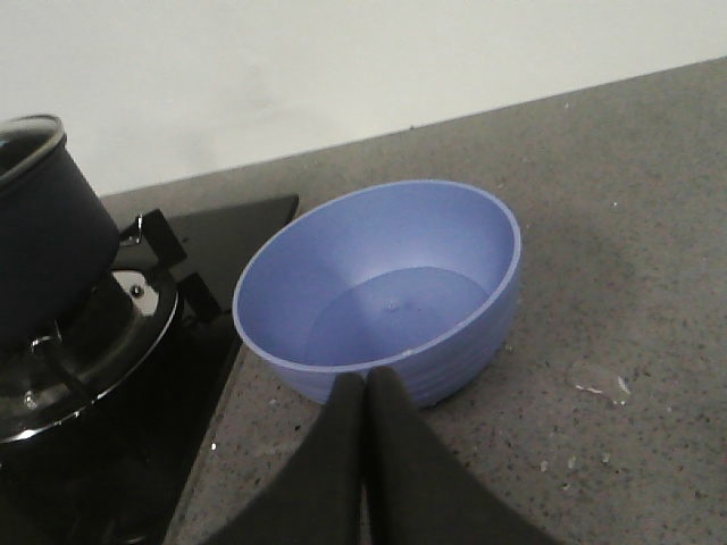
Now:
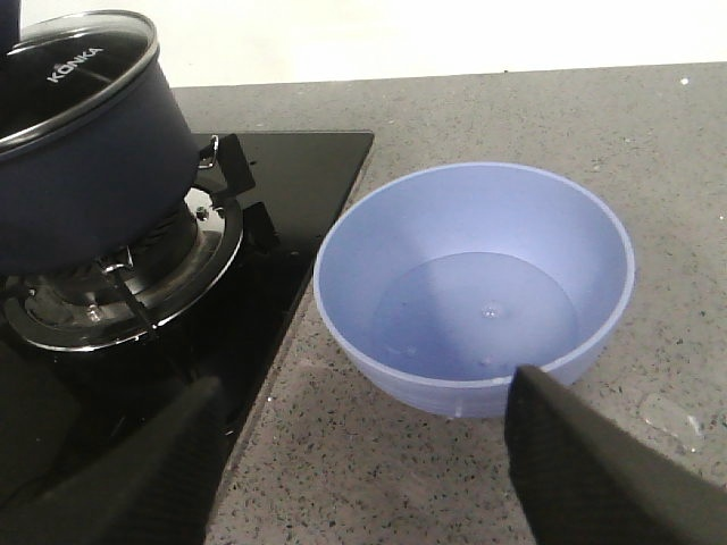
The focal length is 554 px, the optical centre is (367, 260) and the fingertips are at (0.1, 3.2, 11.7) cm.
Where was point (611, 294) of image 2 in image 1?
[505, 262]
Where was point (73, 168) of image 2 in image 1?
out of view
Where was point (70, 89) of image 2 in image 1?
out of view
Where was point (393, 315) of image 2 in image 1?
[326, 340]
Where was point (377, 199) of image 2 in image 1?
[291, 232]
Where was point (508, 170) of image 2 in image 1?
[406, 187]
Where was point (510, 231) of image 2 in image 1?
[421, 242]
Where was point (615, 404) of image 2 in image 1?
[544, 378]
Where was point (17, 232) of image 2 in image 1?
out of view
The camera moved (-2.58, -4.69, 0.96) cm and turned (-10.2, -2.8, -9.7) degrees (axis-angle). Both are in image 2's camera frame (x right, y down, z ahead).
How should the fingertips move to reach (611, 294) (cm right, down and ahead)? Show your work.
Same point in image 1: (505, 262)
Lens distortion: small
With the camera's turn undone = (505, 262) rotated by (10.2, 2.8, 9.7) degrees = (542, 189)
Parallax in y = 189 - 294 = -105 px
Pixels from centre = 189 - 260 = -71 px
Depth = (focal length * move down - pixels from centre * move ahead) / parallax = (554 * (-4.69) - (-71) * 0.96) / (-105) = (-2598.26 - (-68.16)) / (-105) = -2530.1 / (-105) = 24.1 cm
Right of the camera = (x - centre x) * depth / focal length = (611 - 367) * 24.1 / 554 = 10.6 cm
Down from the camera = (y - centre y) * depth / focal length = (294 - 260) * 24.1 / 554 = 1.5 cm
From the fingertips = (right, down, depth) - fingertips = (10.6, 1.5, 24.1) - (0.1, 3.2, 11.7) = (10.5, -1.7, 12.4) cm
If I closed now, would that point be between the fingertips? no
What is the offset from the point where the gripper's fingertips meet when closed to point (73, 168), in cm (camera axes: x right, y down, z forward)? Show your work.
Same point in image 1: out of view, so can't triangulate
Depth by eye: about 28.6 cm
Right of the camera: about -15.0 cm
Down from the camera: about -4.7 cm
From the fingertips = (right, down, depth) - fingertips = (-15.0, -4.7, 28.6) - (0.1, 3.2, 11.7) = (-15.1, -7.9, 16.9) cm
If I closed now, would that point be between the fingertips? no
